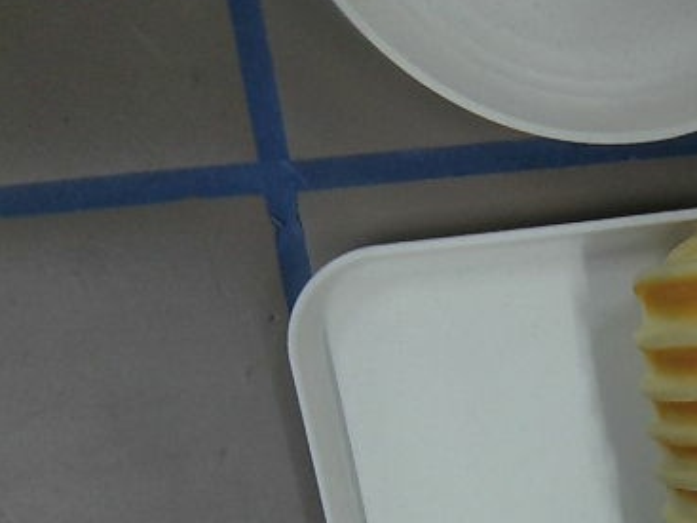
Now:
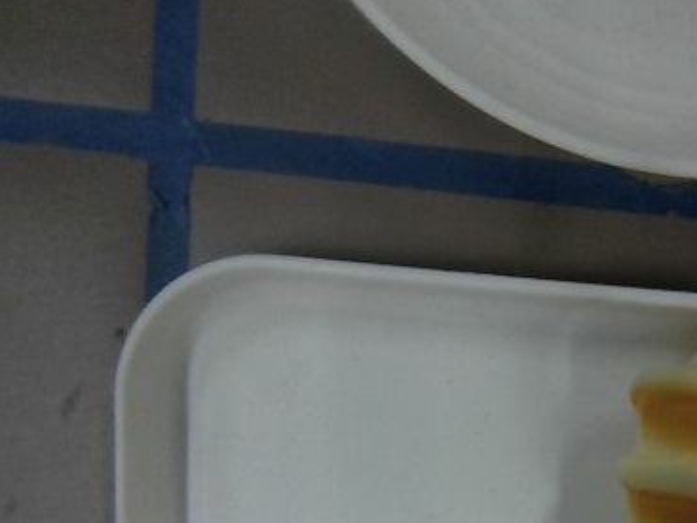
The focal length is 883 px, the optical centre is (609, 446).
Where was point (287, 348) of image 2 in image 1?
[391, 305]
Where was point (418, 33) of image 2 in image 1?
[451, 81]
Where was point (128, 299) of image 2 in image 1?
[272, 294]
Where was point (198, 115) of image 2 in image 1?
[292, 156]
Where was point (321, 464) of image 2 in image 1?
[431, 379]
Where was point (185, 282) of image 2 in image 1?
[319, 277]
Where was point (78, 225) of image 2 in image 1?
[227, 251]
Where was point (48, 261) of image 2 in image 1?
[211, 280]
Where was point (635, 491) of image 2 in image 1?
[649, 351]
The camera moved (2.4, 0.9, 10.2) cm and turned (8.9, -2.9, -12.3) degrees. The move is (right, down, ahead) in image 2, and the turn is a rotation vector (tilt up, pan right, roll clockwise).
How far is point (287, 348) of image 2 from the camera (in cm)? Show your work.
Match in image 1: (391, 305)
Lens distortion: small
Without the rotation = (391, 305) rotated by (-8.9, 2.9, 12.3) degrees = (460, 406)
Parallax in x = 460 - 287 = 173 px
Pixels from centre = 460 - 609 = -149 px
Depth = (focal length * move right - pixels from centre * move ahead) / parallax = (883 * 2.4 - (-149) * 10.2) / 173 = (2119.2 - (-1519.8)) / 173 = 3639 / 173 = 21.0 cm
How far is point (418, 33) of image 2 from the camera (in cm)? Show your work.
Match in image 1: (451, 81)
Lens distortion: small
Without the rotation = (451, 81) rotated by (-8.9, 2.9, 12.3) degrees = (566, 215)
Parallax in y = 215 - 33 = 182 px
Pixels from centre = 215 - 446 = -231 px
Depth = (focal length * move down - pixels from centre * move ahead) / parallax = (883 * 0.9 - (-231) * 10.2) / 182 = (794.7 - (-2356.2)) / 182 = 3150.9 / 182 = 17.3 cm
